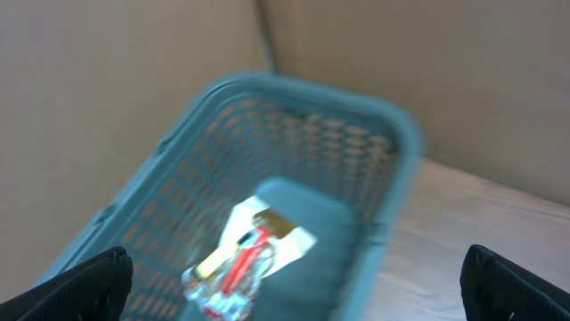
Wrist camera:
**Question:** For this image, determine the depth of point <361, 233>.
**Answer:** It's about 51.8 centimetres away.

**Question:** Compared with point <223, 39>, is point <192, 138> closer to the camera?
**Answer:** Yes

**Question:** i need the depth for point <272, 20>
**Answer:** 57.7 centimetres, roughly.

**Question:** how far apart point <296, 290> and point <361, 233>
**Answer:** Close to 15.1 centimetres.

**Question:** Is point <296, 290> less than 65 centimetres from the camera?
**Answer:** Yes

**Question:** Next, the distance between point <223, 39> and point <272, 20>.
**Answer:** The distance is about 10.8 centimetres.

